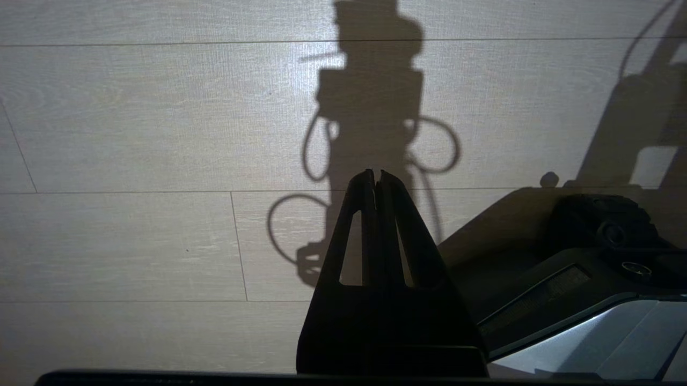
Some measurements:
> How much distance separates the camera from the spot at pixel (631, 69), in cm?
~43.9 cm
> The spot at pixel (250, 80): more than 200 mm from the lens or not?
Yep
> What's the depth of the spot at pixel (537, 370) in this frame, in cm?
~31.1 cm
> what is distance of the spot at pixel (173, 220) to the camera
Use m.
~0.522 m
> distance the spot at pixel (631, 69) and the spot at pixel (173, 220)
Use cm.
~65.9 cm
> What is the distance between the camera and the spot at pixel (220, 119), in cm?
~46.3 cm
